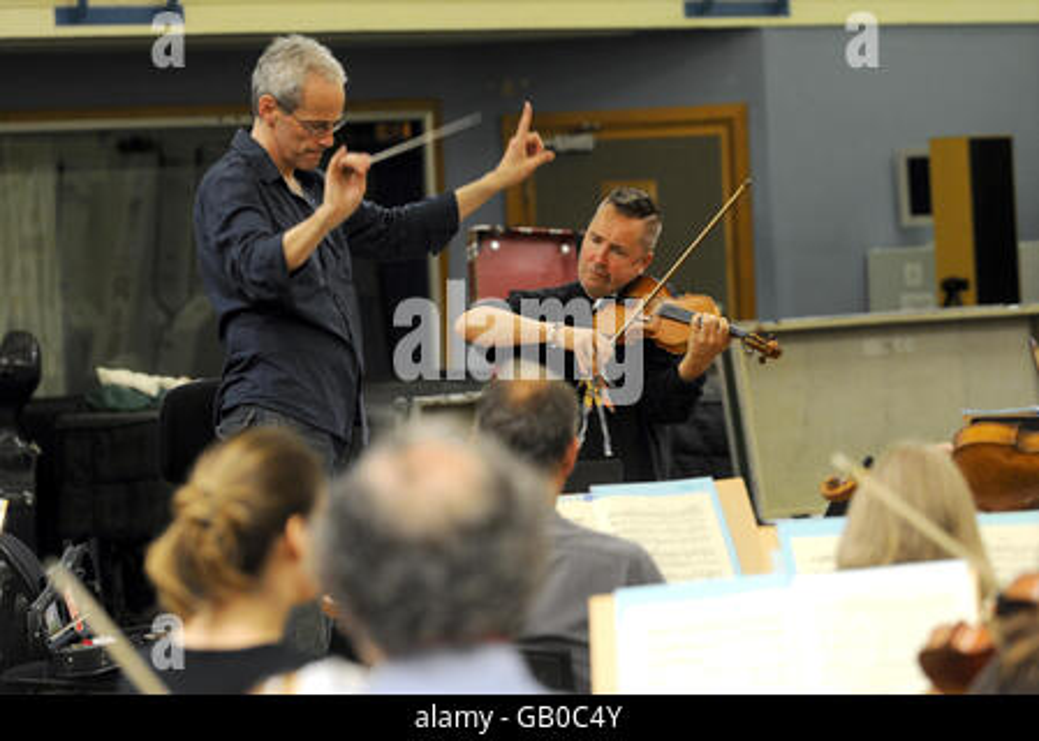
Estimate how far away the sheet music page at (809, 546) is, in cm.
691.3
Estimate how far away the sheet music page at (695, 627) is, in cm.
669.3
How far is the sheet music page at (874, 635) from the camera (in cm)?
671.5
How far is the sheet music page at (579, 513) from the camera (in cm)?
740.1
